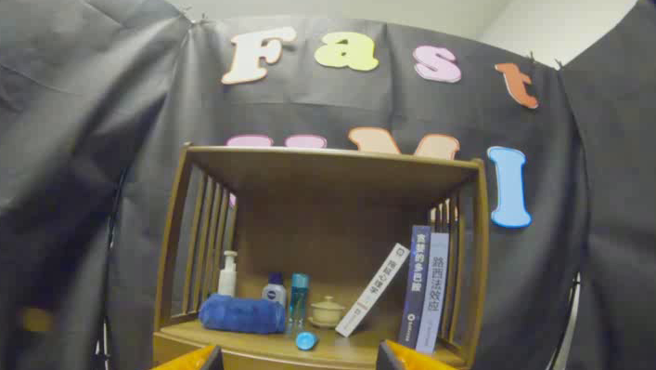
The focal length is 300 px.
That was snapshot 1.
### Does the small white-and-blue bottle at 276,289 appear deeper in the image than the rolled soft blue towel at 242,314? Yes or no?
yes

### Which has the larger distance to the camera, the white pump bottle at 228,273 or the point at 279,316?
white pump bottle at 228,273

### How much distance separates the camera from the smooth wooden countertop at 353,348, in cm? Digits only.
47.8

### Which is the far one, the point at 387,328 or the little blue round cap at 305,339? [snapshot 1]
point at 387,328

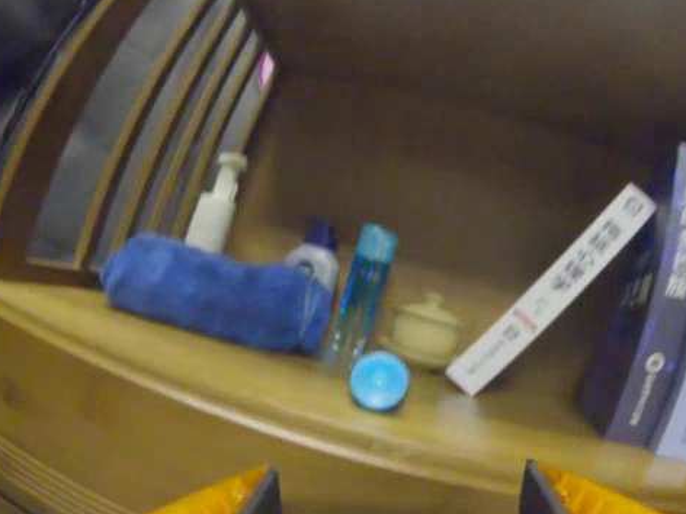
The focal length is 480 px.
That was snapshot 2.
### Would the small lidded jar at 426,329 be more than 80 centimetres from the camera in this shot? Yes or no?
no

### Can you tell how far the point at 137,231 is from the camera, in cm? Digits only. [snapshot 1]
76.0

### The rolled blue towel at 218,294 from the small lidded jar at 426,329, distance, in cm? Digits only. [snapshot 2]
20.4

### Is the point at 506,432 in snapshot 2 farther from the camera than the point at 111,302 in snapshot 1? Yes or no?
no

